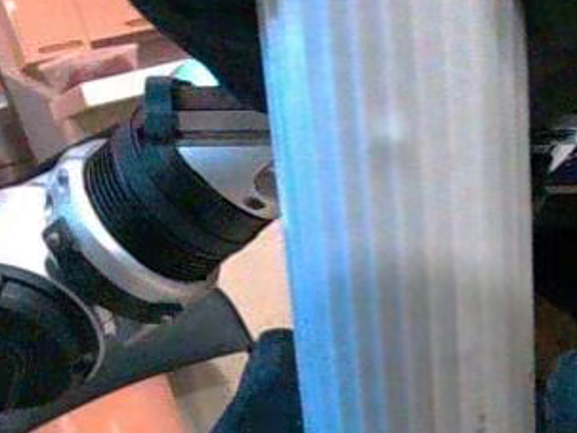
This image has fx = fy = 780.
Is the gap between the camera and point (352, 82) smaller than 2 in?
no
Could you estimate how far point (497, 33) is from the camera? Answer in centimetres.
7.3 cm
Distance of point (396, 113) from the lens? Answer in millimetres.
71 mm
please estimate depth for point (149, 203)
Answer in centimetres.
29.5 cm
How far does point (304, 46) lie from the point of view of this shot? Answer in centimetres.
7.4 cm
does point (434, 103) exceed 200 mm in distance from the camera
no
